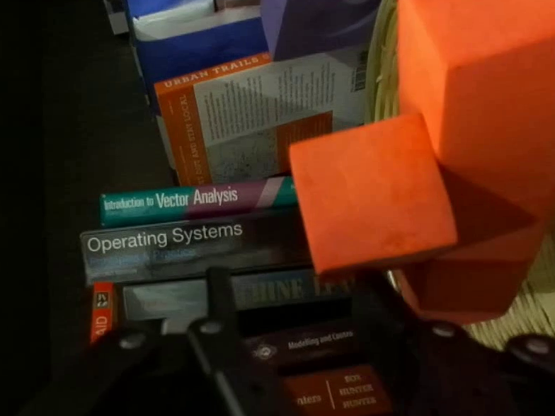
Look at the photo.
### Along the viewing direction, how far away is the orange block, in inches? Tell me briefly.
I'd say 5 inches.

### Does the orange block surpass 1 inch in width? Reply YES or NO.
YES.

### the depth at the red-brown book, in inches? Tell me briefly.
Somewhere near 12 inches.

